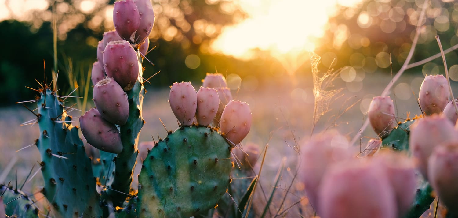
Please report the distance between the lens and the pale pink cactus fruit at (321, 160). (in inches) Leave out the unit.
12.5
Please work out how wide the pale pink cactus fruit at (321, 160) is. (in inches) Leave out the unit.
1.4
